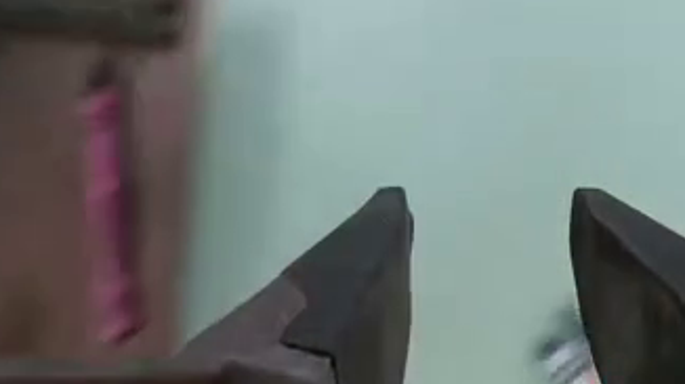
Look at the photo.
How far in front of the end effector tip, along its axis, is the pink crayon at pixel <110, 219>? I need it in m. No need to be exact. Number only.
0.12

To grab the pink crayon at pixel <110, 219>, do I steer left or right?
left

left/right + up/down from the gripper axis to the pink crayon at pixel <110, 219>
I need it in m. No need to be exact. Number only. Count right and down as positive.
[-0.12, 0.06]

